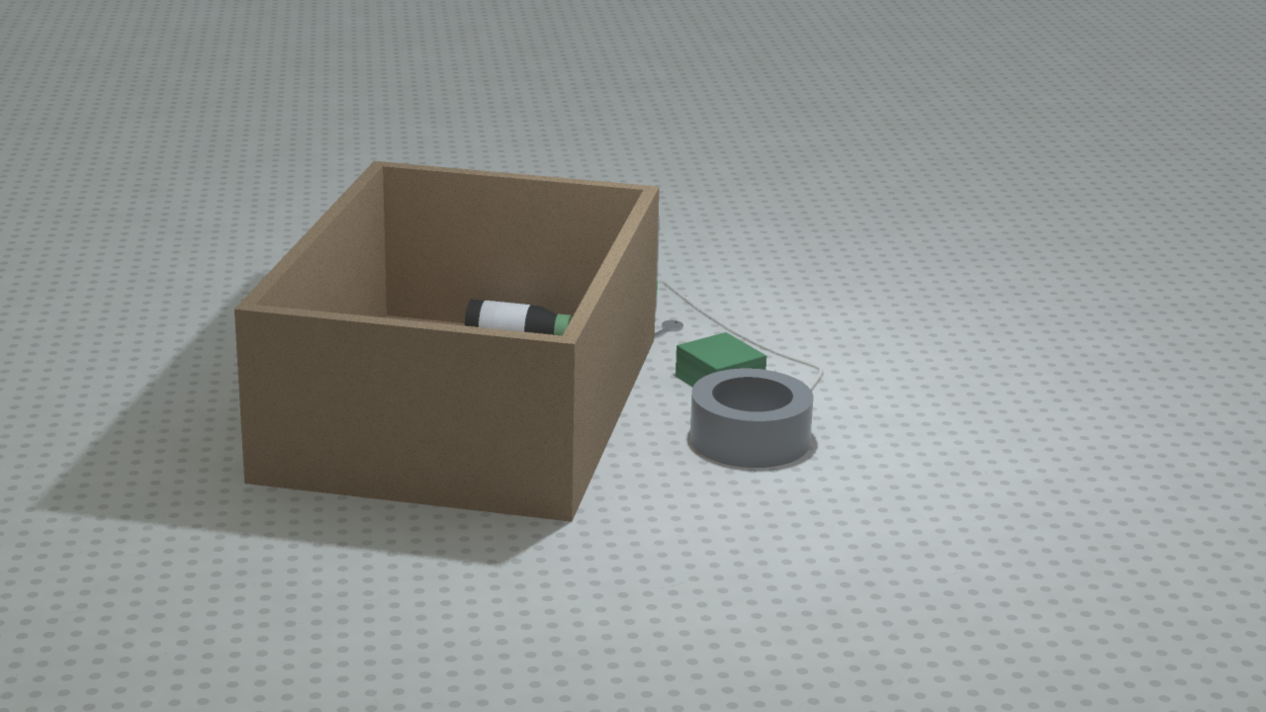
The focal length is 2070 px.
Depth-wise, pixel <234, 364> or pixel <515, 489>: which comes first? Pixel <515, 489> is nearer the lens.
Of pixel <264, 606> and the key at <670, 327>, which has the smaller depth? That's pixel <264, 606>.
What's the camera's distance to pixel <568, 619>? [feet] Around 5.4 ft.
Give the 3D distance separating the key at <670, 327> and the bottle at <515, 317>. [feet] Around 0.6 ft, point to point.
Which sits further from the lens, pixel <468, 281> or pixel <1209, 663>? I think pixel <468, 281>.
